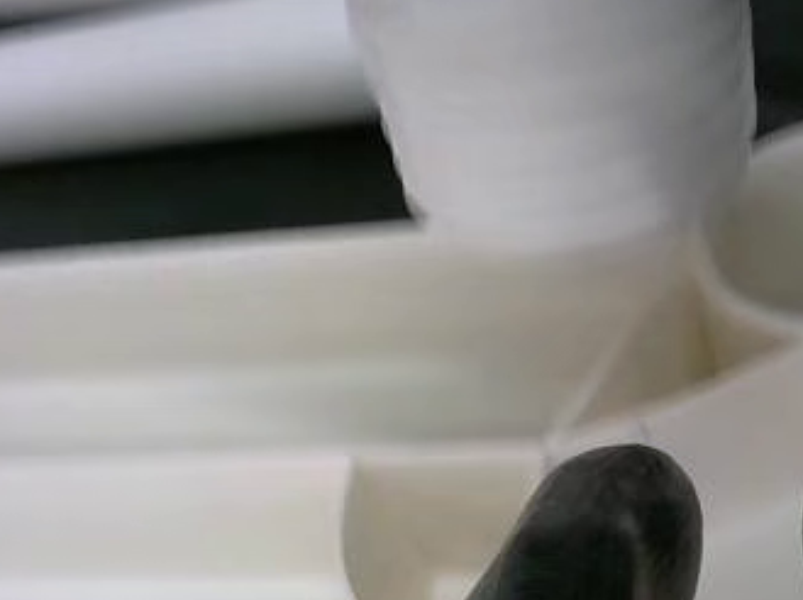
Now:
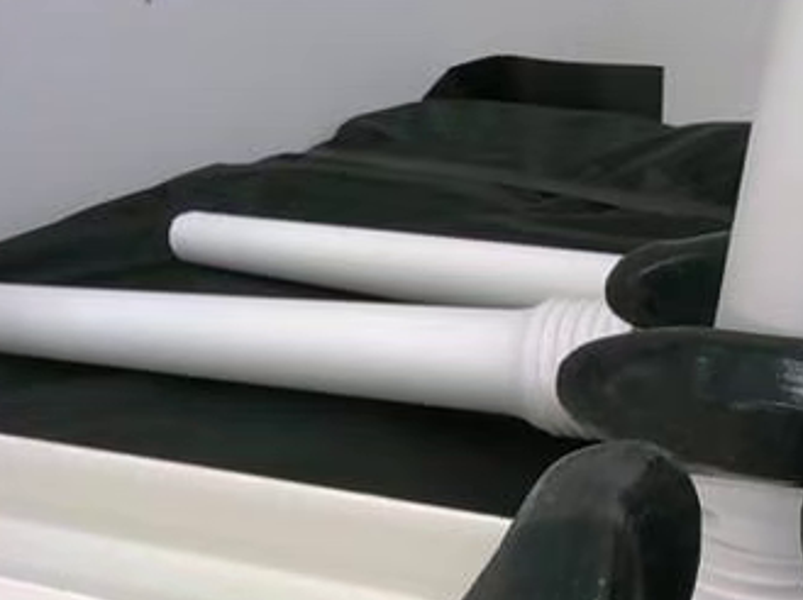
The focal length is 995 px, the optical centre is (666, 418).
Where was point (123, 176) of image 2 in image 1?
out of view
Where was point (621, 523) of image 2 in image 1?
on the gripper
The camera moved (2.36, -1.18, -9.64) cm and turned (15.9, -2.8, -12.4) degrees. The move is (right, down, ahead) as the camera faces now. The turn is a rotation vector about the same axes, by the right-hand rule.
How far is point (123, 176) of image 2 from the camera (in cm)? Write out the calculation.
In image 1: out of view, so can't triangulate
Estimated depth ~ 56.3 cm
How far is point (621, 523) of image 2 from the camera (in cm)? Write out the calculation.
In image 1: it moves with the camera, so can't triangulate
Estimated depth ~ 8.0 cm
